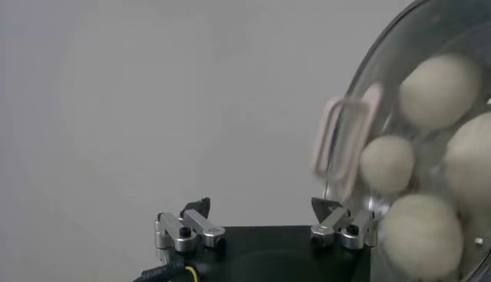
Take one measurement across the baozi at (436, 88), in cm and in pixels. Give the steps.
True size ≈ 6.4 cm
Edge pixels: (415, 68), (463, 113)
Size in pixels = √((463 - 415)² + (113 - 68)²) = 66 px
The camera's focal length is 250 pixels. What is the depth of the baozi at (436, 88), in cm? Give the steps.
Distance = focal length · true size / size in pixels = 250 · 6.4 / 66 = 24.2 cm
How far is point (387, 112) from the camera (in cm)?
36.7
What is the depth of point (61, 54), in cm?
57.0
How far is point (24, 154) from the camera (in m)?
0.593
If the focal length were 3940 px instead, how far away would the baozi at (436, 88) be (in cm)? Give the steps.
Distance = focal length · true size / size in pixels = 3940 · 6.4 / 66 = 382.1 cm
